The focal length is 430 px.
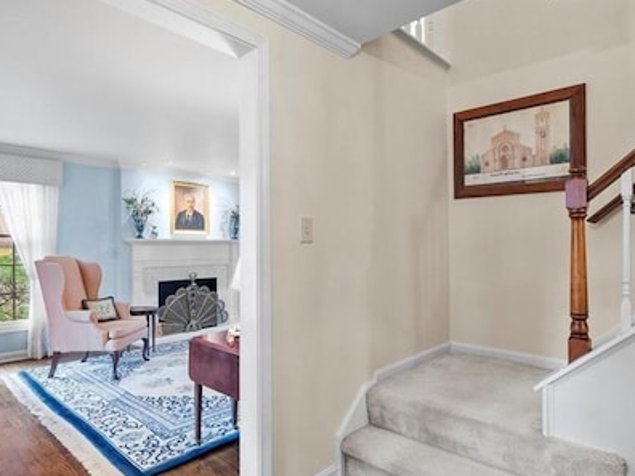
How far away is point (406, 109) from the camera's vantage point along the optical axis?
2.58 m

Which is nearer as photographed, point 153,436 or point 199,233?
point 153,436

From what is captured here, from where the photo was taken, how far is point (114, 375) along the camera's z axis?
150 inches

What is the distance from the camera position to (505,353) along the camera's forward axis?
271cm

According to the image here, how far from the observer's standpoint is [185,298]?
231 inches

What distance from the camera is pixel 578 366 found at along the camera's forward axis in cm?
162

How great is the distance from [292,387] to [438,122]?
1.99 m

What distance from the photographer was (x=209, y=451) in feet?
8.04

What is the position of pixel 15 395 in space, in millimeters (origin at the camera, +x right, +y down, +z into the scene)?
(-2491, 1298, 3473)

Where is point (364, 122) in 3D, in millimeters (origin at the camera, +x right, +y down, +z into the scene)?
(250, -608, 2279)

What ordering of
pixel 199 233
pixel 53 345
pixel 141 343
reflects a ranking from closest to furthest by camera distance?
pixel 53 345
pixel 141 343
pixel 199 233

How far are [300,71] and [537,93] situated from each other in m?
1.56

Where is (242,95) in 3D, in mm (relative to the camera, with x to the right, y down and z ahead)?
(-317, -605, 1834)

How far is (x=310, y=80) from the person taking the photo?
2003 millimetres

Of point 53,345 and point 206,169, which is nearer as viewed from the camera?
point 53,345

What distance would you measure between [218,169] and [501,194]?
13.5ft

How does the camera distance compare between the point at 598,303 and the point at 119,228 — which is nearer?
the point at 598,303

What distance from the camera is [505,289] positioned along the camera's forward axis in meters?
2.74

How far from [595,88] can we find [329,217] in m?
1.71

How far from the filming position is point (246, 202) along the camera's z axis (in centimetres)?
179

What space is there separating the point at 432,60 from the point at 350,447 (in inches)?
93.7

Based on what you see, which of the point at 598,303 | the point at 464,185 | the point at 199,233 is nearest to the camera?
the point at 598,303

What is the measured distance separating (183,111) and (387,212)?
6.62 feet
